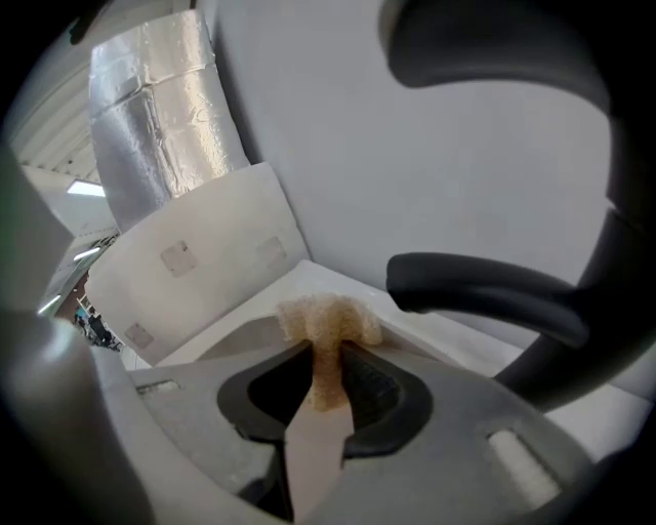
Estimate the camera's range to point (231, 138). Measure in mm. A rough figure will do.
271
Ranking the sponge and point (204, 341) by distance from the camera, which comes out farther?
point (204, 341)
